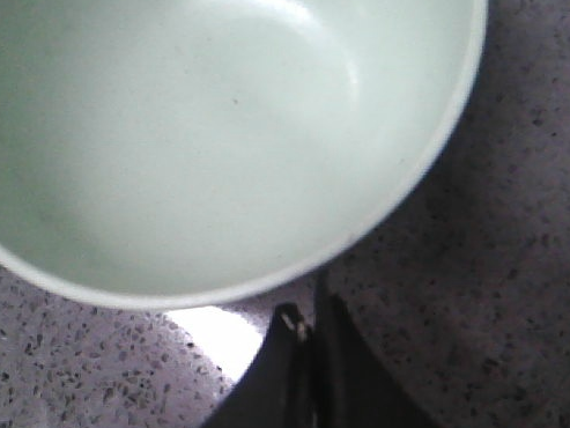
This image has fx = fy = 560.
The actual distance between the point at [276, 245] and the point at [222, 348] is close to 3 cm.
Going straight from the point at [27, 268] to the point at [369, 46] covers 11 cm.
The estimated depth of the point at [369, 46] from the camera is 16 cm.
